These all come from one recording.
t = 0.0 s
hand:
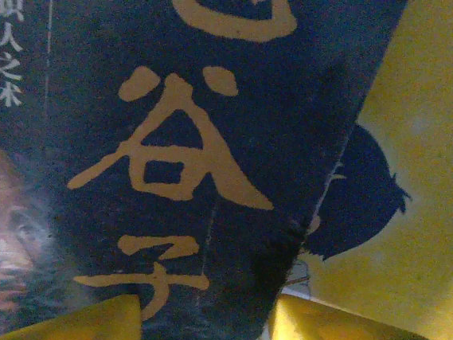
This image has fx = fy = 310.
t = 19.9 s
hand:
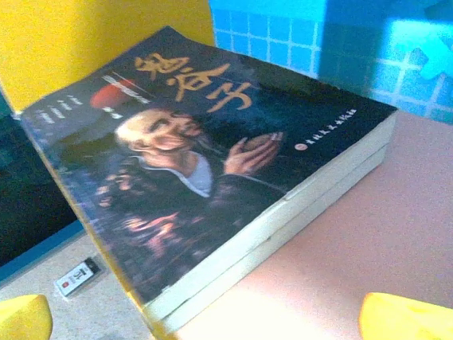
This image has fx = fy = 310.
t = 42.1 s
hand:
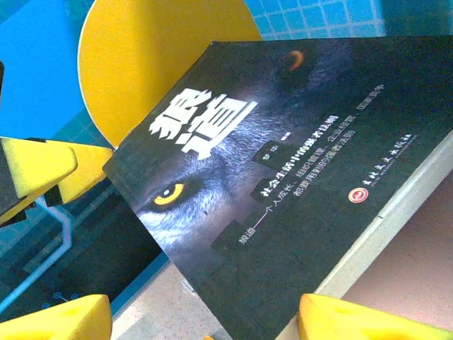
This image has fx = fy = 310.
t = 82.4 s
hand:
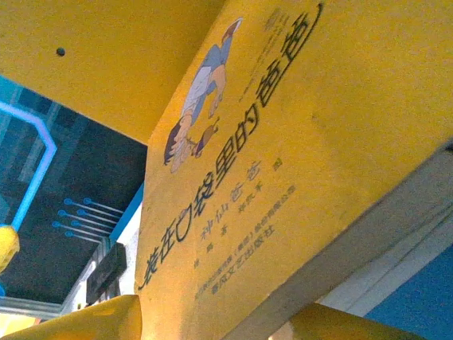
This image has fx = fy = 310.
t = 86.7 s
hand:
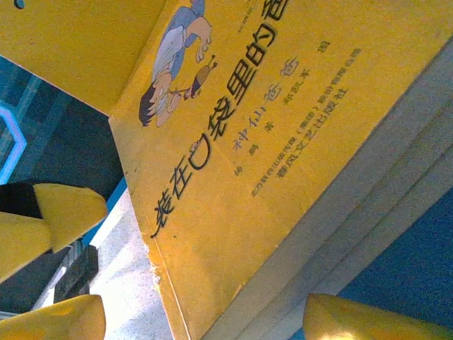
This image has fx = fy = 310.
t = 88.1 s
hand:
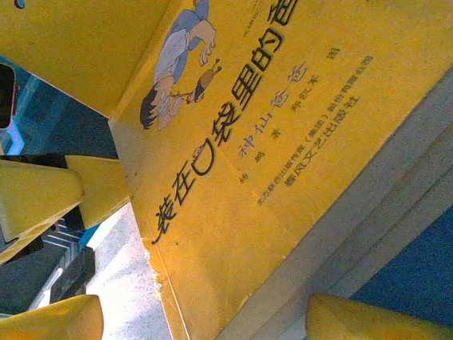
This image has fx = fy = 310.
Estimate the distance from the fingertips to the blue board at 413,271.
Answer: 0.062 m
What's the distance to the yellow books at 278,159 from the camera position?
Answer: 0.088 m
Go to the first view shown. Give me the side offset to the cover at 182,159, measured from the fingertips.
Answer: 0.005 m to the left
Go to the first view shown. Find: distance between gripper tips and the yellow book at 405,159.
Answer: 0.067 m
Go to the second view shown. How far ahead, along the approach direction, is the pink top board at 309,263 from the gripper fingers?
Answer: 0.041 m
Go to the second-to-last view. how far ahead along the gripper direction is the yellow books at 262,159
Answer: 0.019 m
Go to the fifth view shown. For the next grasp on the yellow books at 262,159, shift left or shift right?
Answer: right
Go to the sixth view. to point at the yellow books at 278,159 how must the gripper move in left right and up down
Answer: 0.021 m to the right / 0.042 m up
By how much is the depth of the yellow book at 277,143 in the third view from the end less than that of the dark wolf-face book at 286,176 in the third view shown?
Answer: 0.036 m
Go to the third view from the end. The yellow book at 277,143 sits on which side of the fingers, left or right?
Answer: right
